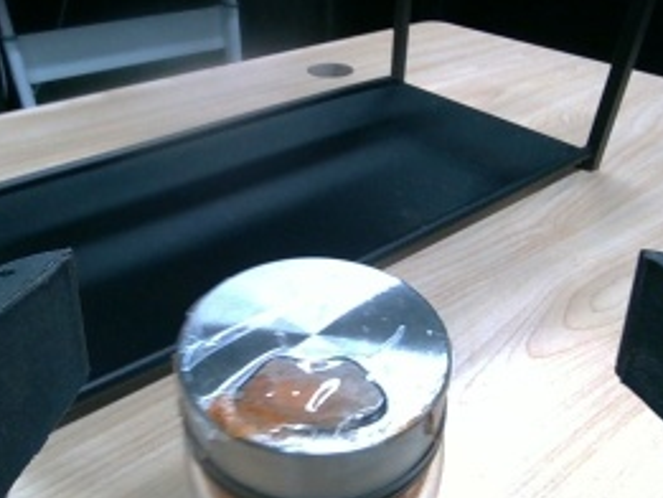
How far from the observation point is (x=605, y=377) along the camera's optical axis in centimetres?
20.5

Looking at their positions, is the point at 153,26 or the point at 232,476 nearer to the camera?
the point at 232,476

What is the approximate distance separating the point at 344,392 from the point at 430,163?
258mm

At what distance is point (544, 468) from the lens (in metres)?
0.173

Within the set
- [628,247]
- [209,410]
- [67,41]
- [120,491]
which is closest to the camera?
[209,410]

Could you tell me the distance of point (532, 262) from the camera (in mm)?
261

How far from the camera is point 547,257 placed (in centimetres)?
26.4

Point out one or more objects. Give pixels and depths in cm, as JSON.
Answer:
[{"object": "shiny silver lid", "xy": [311, 362], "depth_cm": 9.6}]

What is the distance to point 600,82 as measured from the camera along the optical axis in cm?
47.2

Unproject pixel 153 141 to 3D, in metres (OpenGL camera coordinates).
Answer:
(-0.115, 0.070, -0.348)

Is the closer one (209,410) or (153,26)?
(209,410)

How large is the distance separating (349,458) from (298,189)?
232mm

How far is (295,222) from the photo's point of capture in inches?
10.99

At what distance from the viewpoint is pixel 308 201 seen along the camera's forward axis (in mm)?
295

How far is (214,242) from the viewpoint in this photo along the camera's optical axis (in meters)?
0.262

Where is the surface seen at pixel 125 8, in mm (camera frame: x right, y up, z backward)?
(-679, 792, -1758)

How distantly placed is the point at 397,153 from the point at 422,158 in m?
0.016

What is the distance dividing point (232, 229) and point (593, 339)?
0.541ft
